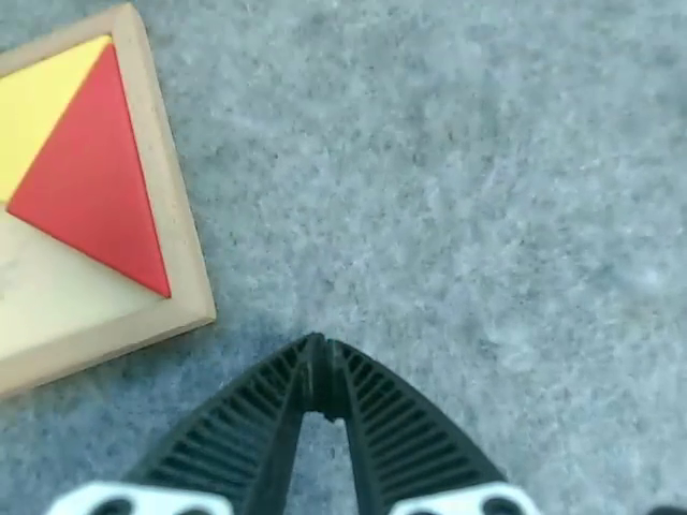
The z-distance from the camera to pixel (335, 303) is 14.7cm.
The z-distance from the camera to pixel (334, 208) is 15.3cm.
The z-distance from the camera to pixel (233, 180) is 16.0cm.
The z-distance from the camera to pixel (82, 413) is 15.0cm.
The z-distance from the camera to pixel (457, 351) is 13.8cm.
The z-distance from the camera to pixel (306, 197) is 15.6cm.
